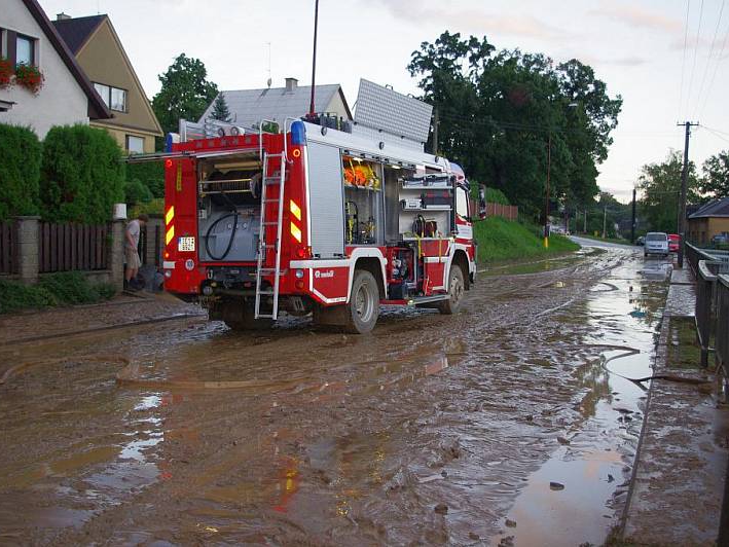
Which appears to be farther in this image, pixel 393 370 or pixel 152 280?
pixel 152 280

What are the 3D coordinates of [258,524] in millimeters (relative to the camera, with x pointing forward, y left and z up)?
(4551, 631, -1499)

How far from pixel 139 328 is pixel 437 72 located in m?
55.9

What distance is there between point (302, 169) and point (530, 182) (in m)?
54.2

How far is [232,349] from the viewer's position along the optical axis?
10.9 metres

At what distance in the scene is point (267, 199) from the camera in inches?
435

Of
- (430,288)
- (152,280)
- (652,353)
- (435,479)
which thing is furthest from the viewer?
(152,280)

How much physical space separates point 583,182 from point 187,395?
223 ft

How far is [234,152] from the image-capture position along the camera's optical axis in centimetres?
1117

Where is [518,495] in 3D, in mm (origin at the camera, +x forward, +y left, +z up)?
(5244, -1062, -1526)

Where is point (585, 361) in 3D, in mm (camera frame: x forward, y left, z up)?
(10240, -2975, -1183)

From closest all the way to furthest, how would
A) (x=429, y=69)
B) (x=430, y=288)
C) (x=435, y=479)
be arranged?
(x=435, y=479)
(x=430, y=288)
(x=429, y=69)

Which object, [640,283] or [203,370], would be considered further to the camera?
[640,283]

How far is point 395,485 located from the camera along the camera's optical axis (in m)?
5.30

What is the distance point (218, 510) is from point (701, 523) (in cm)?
292

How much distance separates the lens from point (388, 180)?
1362 cm

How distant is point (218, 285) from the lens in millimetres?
11686

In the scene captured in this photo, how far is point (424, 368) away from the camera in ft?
31.3

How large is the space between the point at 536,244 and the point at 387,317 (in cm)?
4587

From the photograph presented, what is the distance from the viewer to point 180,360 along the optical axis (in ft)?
32.6

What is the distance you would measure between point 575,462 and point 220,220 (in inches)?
290

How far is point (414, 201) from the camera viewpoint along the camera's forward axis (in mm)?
14237

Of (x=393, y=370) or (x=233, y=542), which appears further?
(x=393, y=370)
